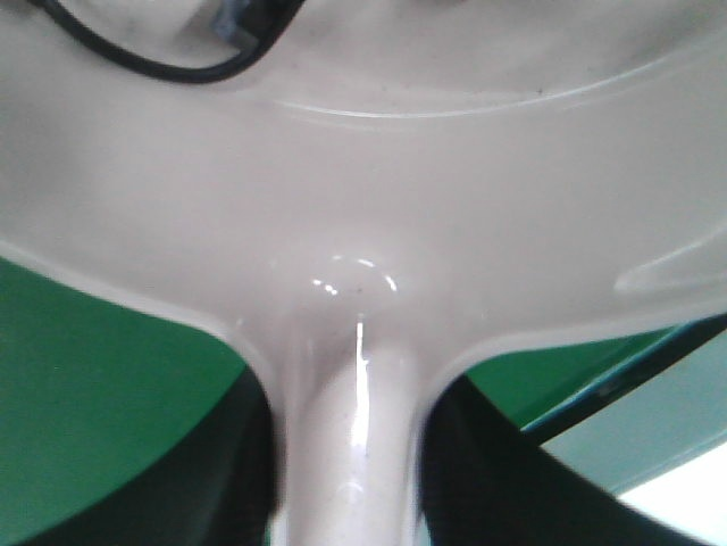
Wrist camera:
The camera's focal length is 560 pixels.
Of the spot at (x=42, y=178) and the spot at (x=485, y=124), nearest the camera position is the spot at (x=42, y=178).
Looking through the camera, the spot at (x=34, y=381) is about 252 mm away.
The distance from the camera to the spot at (x=632, y=405) comes out to 199 mm.
The direct distance between the spot at (x=266, y=354) and the spot at (x=34, y=381) works out to 191 mm.
Measured from the camera, the spot at (x=266, y=354) is 111 mm away.
From the camera's viewpoint, the farther of the spot at (x=183, y=468) and the spot at (x=157, y=122) is the spot at (x=157, y=122).
The estimated distance from the spot at (x=183, y=468) to the spot at (x=157, y=122) is 94 mm.
